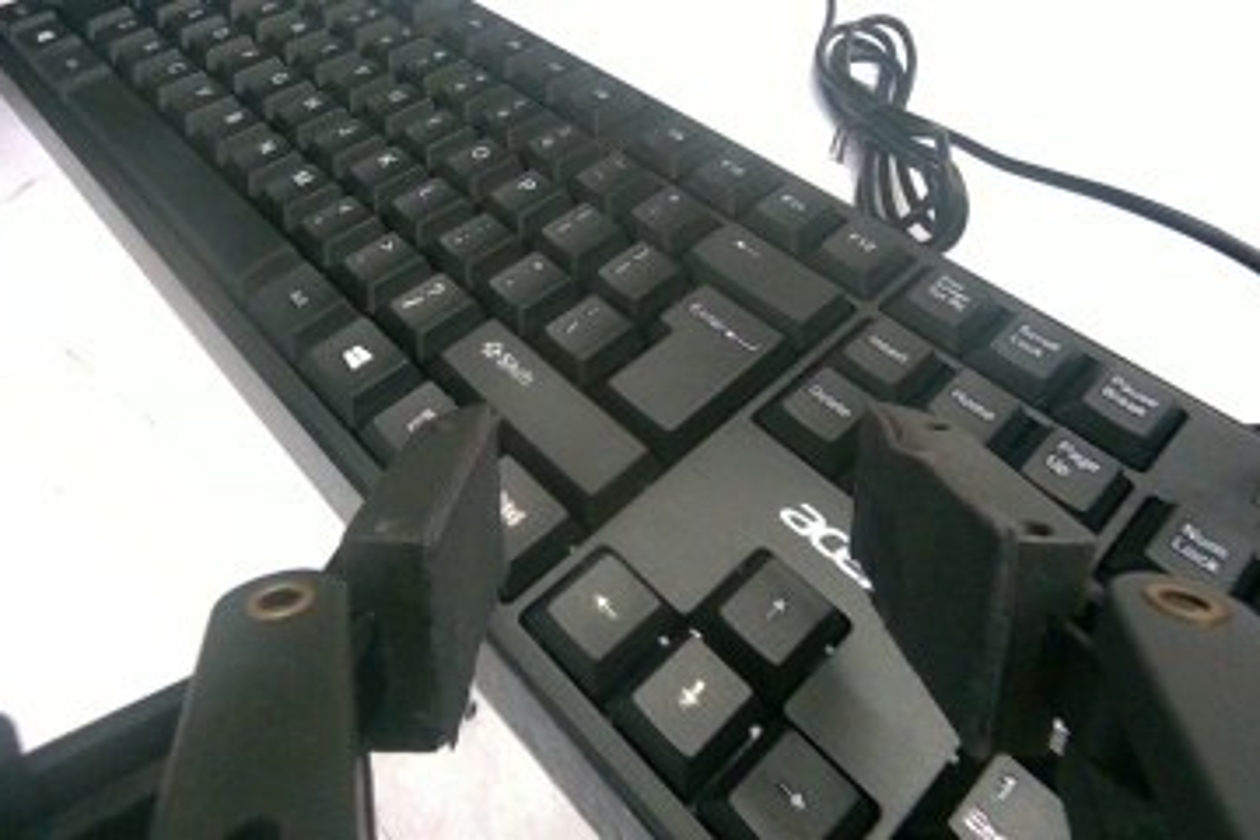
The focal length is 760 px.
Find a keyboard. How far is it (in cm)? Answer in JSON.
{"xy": [456, 229], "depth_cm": 17.3}
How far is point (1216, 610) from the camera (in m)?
0.062
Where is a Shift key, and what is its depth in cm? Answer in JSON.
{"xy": [572, 446], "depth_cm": 13.8}
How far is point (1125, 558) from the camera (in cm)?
12.4
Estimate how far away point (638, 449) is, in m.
0.137
